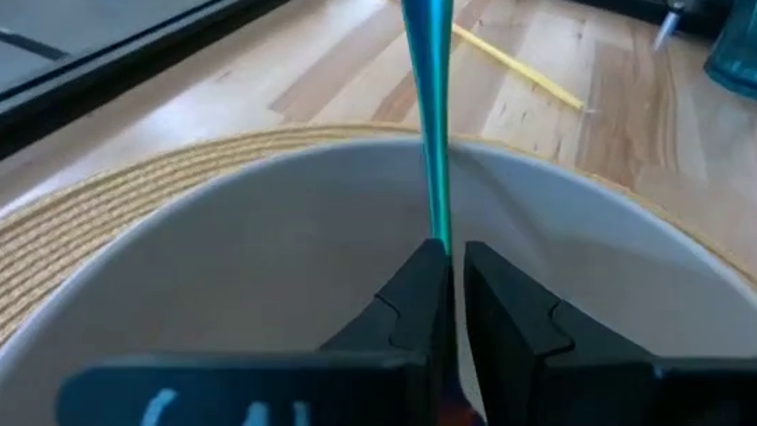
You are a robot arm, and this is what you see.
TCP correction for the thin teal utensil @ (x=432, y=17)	Left by 0.8cm, then up by 5.7cm.
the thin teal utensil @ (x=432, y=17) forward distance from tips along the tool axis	1.2cm.
